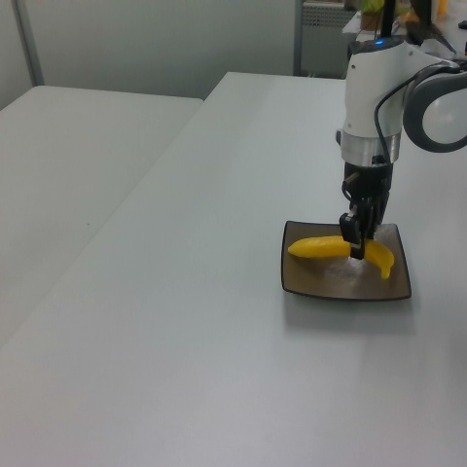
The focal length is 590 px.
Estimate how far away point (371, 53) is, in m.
0.841
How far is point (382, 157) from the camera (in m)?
0.902
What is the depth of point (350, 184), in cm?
95.2
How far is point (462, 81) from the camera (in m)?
0.759
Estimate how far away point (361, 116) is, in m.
0.884
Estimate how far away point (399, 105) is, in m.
0.876
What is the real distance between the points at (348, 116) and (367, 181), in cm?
10.7
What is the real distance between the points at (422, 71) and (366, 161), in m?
0.150
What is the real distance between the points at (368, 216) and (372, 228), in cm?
5.7
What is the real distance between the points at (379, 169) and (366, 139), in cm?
6.4
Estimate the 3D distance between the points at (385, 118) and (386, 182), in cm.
11.2
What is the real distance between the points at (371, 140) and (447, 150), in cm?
11.9
